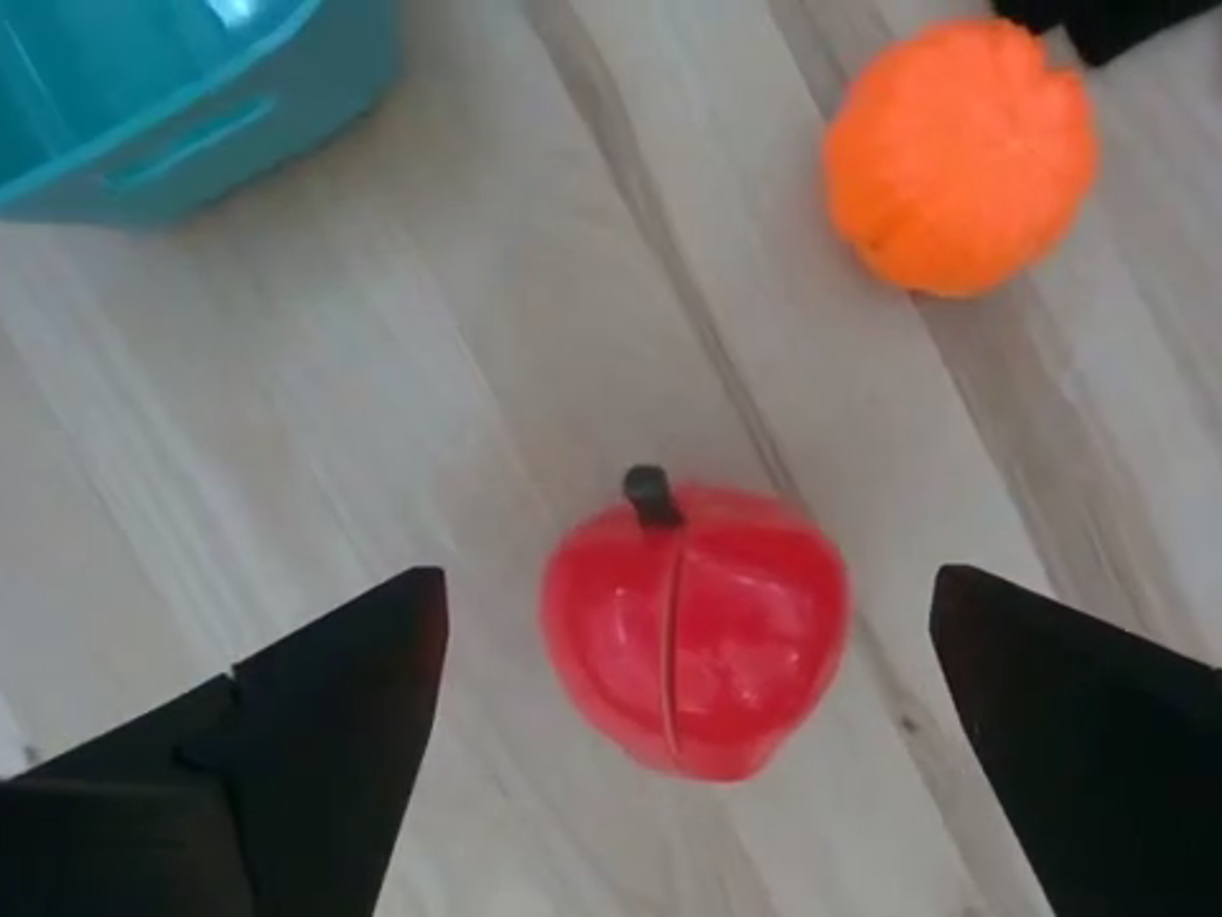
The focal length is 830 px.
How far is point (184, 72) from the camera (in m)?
0.181
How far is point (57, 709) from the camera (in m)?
0.195
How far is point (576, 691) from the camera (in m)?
0.156
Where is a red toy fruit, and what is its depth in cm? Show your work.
Position in the image: (698, 582)
Opposite edges: (579, 528), (812, 711)
Apparent span = √((812 − 579)² + (711 − 528)²) = 296 px
Physical span ≈ 5.5 cm
Distance from the camera = focal length × physical span / apparent span = 830 × 5.5 / 296 = 15.4 cm
